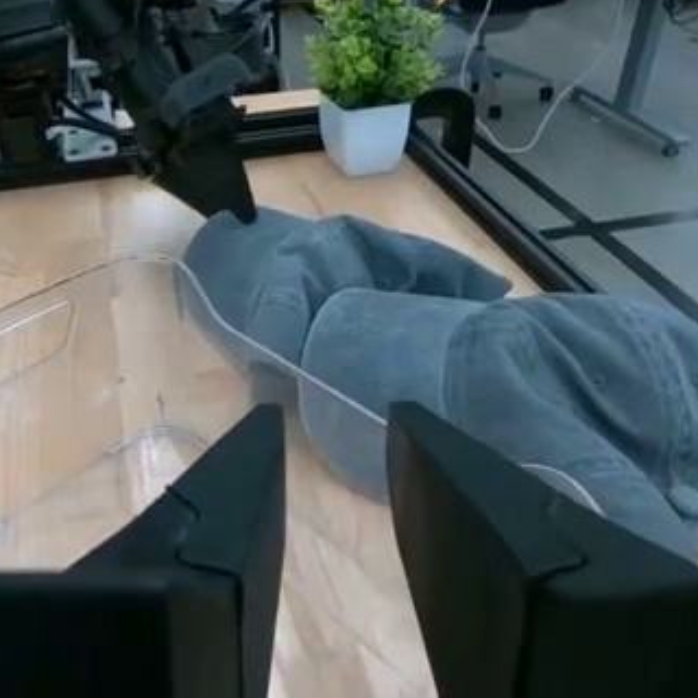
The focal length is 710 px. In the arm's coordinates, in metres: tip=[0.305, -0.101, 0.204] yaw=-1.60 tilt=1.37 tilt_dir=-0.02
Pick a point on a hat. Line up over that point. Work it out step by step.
Hat: at (478, 363)
Where the gripper would land: below the image
Offset right in the image ≈ 0.087 m
Offset up in the image ≈ 0.188 m
Image right, in the arm's axes = (cos(yaw), sin(yaw)) = (cos(-1.60), sin(-1.60)) = (-0.029, -1.000)
Image up, in the arm's axes = (-sin(yaw), cos(yaw)) = (1.000, -0.029)
Move = offset right × image right + offset up × image up = 0.087 × (-0.029, -1.000) + 0.188 × (1.000, -0.029) = (0.185, -0.092) m
Target = tip + move = (0.305, -0.101) + (0.185, -0.092) = (0.490, -0.193) m
Length of the move = √(0.185² + (-0.092)²) = 0.207 m
Lined up before the move (within 0.02 m)? 0.207 ≥ 0.02, so no
